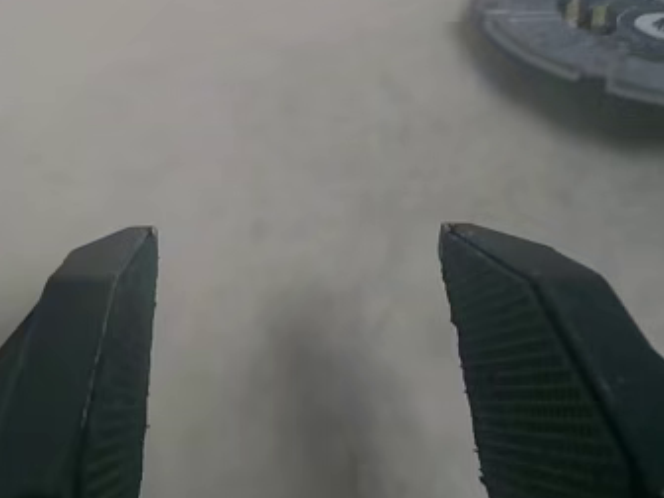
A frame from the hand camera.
Depth-wise, of the surface at <633, 145> and the surface at <297, 348>, the nearer is the surface at <297, 348>.
From where the picture was taken, the surface at <607, 408> is about 0.068m away.
The 3D distance between the surface at <607, 408> and the surface at <497, 0> comes to 0.152m.
The z-distance from the camera to the surface at <56, 303> is 0.073m.
The surface at <301, 184> has a depth from the camera of 0.167m.
